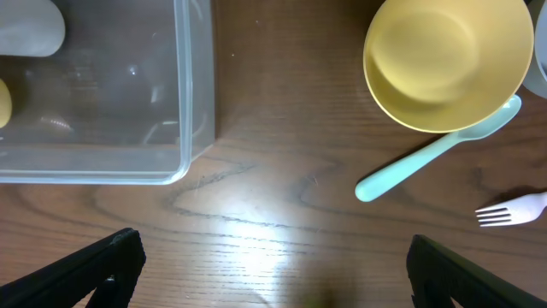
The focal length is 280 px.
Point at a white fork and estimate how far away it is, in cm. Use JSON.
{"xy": [513, 210], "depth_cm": 25.6}
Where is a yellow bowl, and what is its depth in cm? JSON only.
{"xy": [444, 59], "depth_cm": 24.5}
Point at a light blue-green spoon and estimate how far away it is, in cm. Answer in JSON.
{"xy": [427, 158], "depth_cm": 25.9}
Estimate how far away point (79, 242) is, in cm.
32.6
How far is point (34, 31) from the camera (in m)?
0.245
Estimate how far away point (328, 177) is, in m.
0.278
